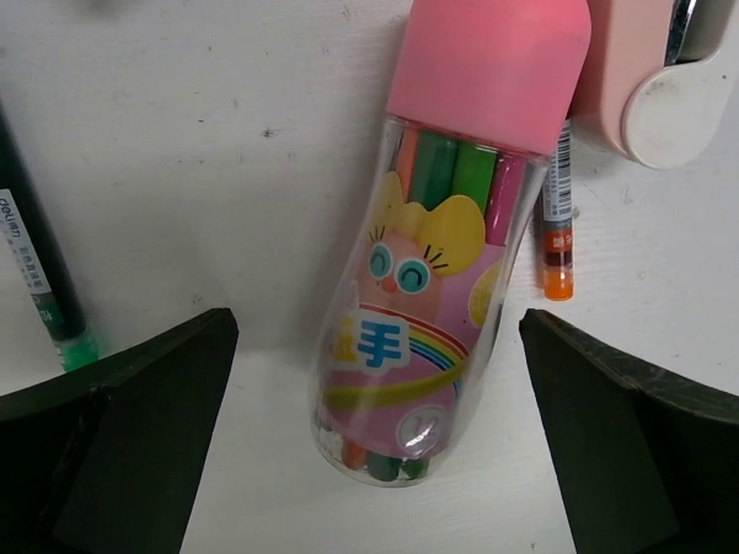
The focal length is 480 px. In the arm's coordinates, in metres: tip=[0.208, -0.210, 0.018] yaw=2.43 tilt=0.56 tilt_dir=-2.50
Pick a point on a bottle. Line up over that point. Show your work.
Bottle: at (493, 53)
Going straight down, the gripper lands at: (378, 318)
Gap right in the image ≈ 0.022 m
Gap up in the image ≈ 0.074 m
Image right, in the arm's axes = (cos(yaw), sin(yaw)) = (cos(2.43), sin(2.43)) = (-0.757, 0.653)
Image up, in the arm's axes = (-sin(yaw), cos(yaw)) = (-0.653, -0.757)
Move = gap right × image right + gap up × image up = 0.022 × (-0.757, 0.653) + 0.074 × (-0.653, -0.757) = (-0.065, -0.042) m
Goal = tip + move = (0.208, -0.210) + (-0.065, -0.042) = (0.143, -0.252) m
Length of the move = √((-0.065)² + (-0.042)²) = 0.077 m
Lined up already (within 0.02 m)? 0.077 ≥ 0.02, so no
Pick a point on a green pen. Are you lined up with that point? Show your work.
Green pen: at (22, 221)
Going straight down, the gripper lands at: (378, 318)
Gap right in the image ≈ -0.093 m
Gap up in the image ≈ 0.036 m
Image right, in the arm's axes = (cos(yaw), sin(yaw)) = (cos(2.43), sin(2.43)) = (-0.757, 0.653)
Image up, in the arm's axes = (-sin(yaw), cos(yaw)) = (-0.653, -0.757)
Move = gap right × image right + gap up × image up = -0.093 × (-0.757, 0.653) + 0.036 × (-0.653, -0.757) = (0.047, -0.088) m
Goal = tip + move = (0.208, -0.210) + (0.047, -0.088) = (0.255, -0.298) m
Length of the move = √(0.047² + (-0.088)²) = 0.100 m
Lined up (within 0.02 m)? 0.100 ≥ 0.02, so no
